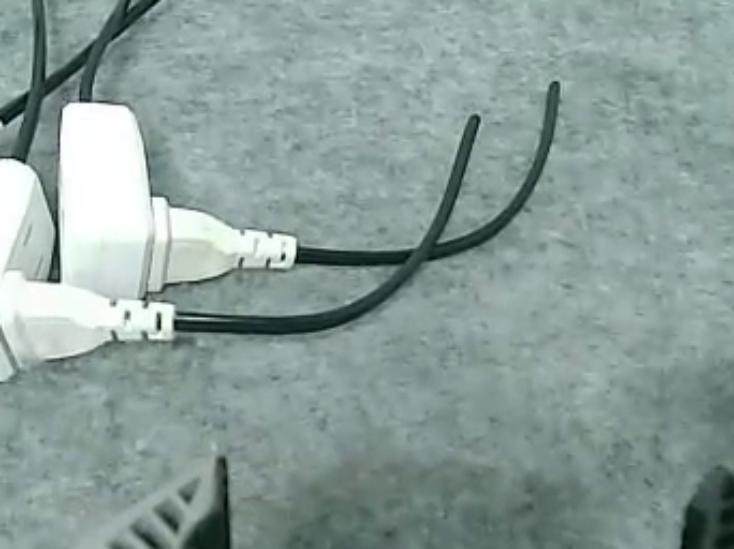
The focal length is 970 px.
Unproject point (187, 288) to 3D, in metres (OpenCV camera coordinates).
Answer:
(-0.037, 0.003, 0.196)

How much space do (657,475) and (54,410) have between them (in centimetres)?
11.8

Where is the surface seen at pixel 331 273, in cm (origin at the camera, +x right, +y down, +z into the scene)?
(-0.7, 0.0, 20.2)

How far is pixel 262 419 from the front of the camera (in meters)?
0.186

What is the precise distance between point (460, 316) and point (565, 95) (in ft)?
0.207

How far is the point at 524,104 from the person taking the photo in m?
0.227

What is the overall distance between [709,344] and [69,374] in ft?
0.432

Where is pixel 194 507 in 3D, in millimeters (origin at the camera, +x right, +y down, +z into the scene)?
(-20, 28, 113)

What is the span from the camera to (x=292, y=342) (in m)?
0.194

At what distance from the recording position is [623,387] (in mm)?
201

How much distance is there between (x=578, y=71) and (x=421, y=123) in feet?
0.134

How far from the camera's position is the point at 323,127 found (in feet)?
0.712

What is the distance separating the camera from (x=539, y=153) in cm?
22.2

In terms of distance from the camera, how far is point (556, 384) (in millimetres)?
199

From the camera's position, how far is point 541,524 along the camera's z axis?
18.6 cm

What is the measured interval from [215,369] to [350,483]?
34 millimetres

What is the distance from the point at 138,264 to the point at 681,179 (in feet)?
0.402

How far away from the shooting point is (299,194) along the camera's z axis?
20.9cm
